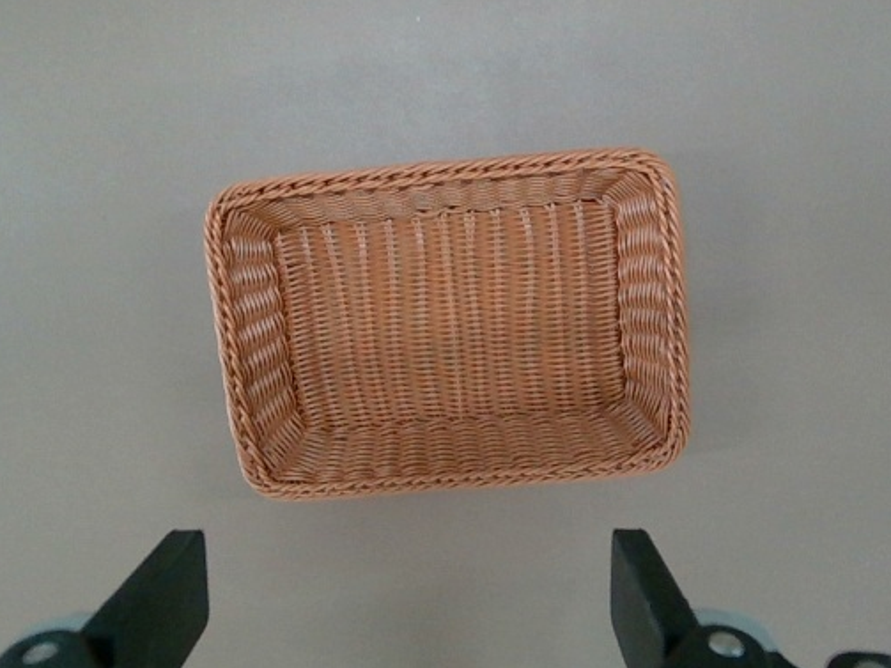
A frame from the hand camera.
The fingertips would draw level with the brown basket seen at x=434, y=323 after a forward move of 39.3 cm.
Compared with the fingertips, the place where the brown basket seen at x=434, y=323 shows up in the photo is higher.
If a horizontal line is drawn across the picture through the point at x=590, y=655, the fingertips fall above it.
